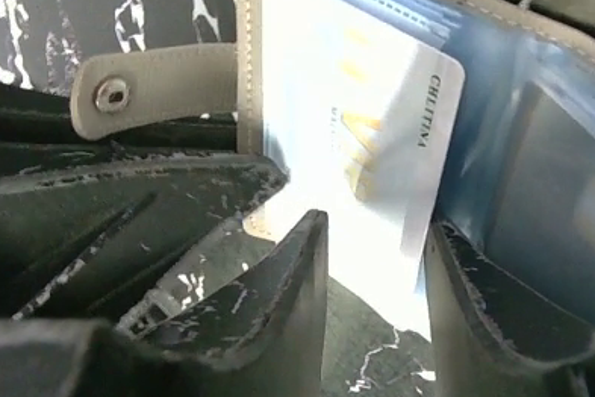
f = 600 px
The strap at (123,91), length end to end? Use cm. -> about 4.3 cm
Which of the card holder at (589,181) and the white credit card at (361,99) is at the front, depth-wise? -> the card holder
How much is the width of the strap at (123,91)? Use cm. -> about 1.8 cm
